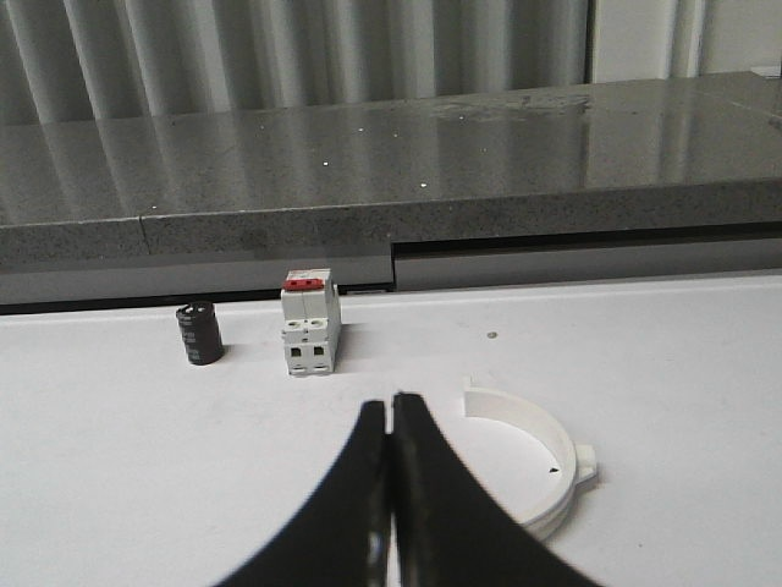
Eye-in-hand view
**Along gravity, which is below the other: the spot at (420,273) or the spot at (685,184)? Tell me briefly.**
Of the spot at (420,273) and the spot at (685,184), the spot at (420,273) is lower.

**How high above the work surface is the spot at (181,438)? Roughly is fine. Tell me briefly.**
The spot at (181,438) is 0 millimetres above the work surface.

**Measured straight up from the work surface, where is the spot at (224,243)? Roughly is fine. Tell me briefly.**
The spot at (224,243) is 70 millimetres above the work surface.

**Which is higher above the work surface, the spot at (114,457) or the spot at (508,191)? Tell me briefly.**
The one that's higher is the spot at (508,191).

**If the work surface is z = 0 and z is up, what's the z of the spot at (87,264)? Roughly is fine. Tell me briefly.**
The spot at (87,264) is 50 millimetres above the work surface.

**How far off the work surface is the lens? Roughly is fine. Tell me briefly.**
The lens's height over the work surface is 269 millimetres.

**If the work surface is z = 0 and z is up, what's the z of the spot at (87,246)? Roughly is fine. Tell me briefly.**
Measured up from the work surface, the spot at (87,246) is at 76 millimetres.

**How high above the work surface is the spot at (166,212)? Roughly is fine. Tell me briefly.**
The spot at (166,212) is 100 millimetres above the work surface.

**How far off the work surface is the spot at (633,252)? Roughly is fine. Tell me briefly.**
Measured up from the work surface, the spot at (633,252) is at 27 millimetres.

